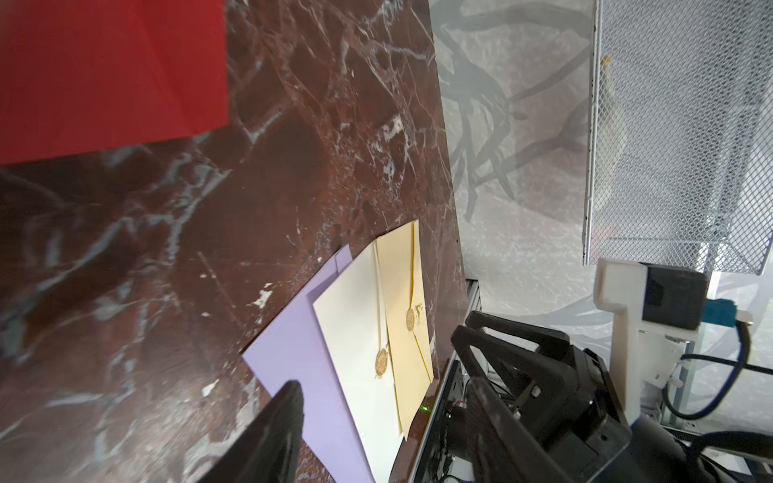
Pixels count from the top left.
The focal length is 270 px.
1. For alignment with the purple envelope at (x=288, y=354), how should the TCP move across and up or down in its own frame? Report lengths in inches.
2.6 left and 2.3 down
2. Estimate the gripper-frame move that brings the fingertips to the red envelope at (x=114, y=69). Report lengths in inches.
4.3 left, 3.8 up and 2.6 forward
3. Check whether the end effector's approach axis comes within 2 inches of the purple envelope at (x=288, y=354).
no
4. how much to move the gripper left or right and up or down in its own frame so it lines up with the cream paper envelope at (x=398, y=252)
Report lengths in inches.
0.7 right and 2.6 down
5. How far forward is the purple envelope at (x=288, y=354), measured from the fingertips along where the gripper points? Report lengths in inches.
2.7
